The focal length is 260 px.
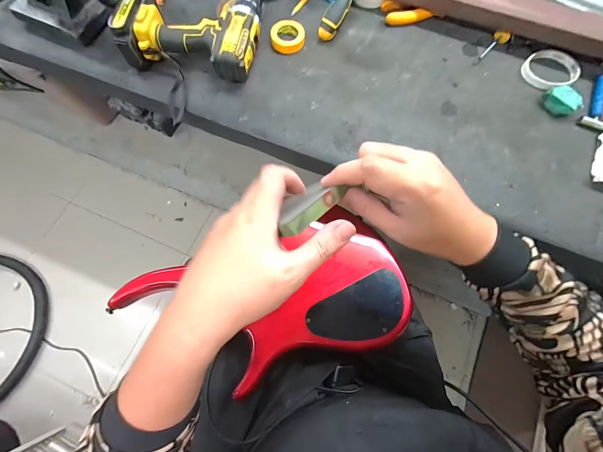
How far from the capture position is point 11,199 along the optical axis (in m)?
1.209

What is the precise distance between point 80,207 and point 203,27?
47.12 inches

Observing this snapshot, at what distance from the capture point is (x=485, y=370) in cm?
88.6

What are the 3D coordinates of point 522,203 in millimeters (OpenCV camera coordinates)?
(322, -33, 380)

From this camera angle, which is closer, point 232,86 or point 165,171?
point 232,86

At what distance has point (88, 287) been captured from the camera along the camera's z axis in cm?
112.2

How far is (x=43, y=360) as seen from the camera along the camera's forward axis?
1.012 m

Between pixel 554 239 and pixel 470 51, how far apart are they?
1.147ft

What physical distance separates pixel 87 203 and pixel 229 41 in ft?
4.013

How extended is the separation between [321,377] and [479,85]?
1.809ft

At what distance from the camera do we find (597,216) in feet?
1.227

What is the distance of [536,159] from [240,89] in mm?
484

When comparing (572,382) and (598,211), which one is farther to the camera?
(598,211)

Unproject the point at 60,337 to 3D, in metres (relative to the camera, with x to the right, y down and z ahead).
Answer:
(-0.966, 0.445, 1.043)

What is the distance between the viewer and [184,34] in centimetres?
41.8

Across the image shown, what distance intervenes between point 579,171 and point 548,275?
26.2 centimetres

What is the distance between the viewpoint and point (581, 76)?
0.450 metres

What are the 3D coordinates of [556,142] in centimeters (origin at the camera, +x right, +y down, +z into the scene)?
(40.0, -13.1, 40.9)

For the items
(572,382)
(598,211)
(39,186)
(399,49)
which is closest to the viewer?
(572,382)

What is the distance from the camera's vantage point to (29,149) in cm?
132.2

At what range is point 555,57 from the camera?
46.1cm

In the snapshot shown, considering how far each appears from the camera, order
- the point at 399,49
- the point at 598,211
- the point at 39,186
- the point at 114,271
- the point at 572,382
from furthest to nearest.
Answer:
the point at 39,186
the point at 114,271
the point at 399,49
the point at 598,211
the point at 572,382
